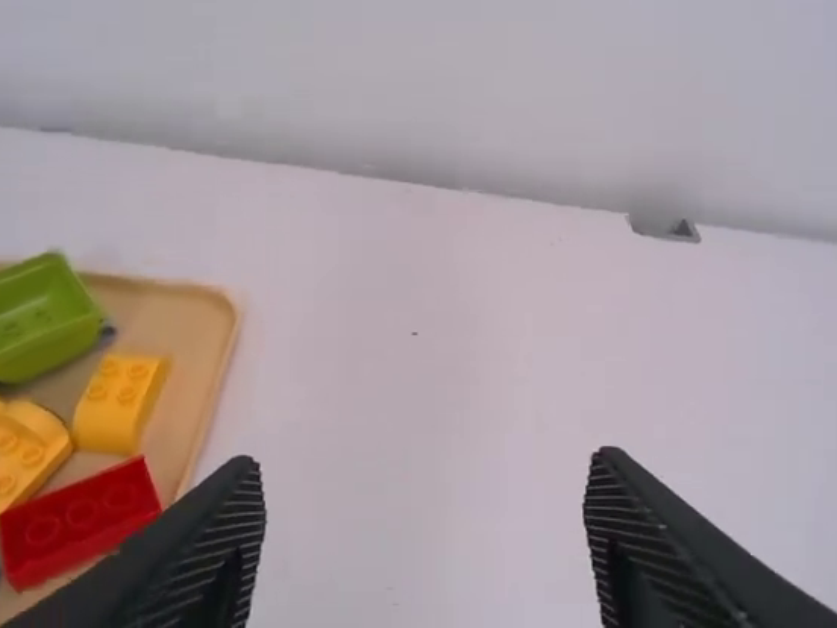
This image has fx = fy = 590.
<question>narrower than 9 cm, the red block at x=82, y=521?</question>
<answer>Yep</answer>
